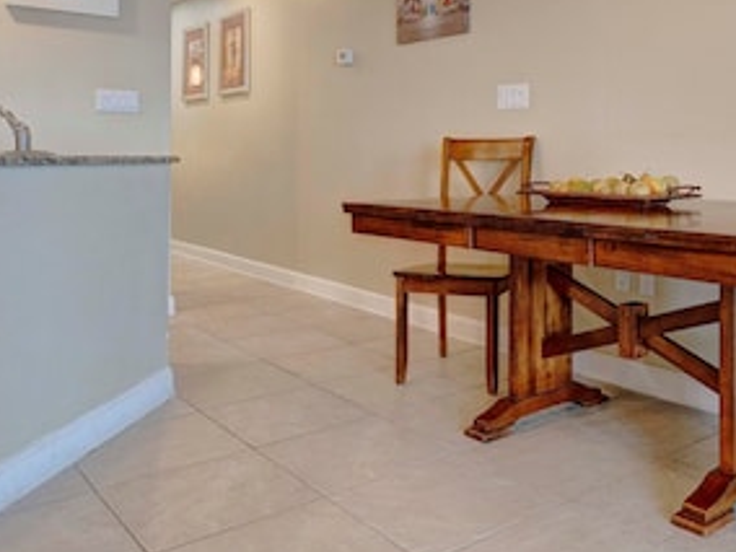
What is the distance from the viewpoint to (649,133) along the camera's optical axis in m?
2.53

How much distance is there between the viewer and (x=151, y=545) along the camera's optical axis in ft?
6.14

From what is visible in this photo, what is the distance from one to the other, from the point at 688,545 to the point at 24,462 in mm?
1742

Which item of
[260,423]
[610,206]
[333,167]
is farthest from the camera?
[333,167]

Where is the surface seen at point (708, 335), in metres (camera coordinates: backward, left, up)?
(-2.49, -1.27, -0.21)

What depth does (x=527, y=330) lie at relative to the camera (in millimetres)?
2412

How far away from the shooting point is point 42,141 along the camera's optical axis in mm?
3801

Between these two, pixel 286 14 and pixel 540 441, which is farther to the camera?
pixel 286 14

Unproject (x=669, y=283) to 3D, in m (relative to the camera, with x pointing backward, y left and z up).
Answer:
(-2.58, -1.17, -0.02)

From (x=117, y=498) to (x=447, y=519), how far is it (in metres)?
0.89

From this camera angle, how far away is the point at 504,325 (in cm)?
334

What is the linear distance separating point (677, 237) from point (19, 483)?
1830 millimetres

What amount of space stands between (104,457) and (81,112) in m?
2.14

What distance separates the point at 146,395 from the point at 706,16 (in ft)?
7.93

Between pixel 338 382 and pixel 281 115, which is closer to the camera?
pixel 338 382

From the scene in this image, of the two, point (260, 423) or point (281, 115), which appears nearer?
point (260, 423)

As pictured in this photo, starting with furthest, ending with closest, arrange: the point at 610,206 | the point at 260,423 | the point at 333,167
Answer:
1. the point at 333,167
2. the point at 260,423
3. the point at 610,206

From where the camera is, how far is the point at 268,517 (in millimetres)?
1961

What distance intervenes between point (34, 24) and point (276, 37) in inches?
63.3

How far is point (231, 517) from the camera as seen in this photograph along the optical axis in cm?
198

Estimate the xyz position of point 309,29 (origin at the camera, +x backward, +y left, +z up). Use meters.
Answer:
(-4.50, 0.35, 1.62)

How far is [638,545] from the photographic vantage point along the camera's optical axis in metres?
1.70

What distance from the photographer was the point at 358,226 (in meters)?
2.50
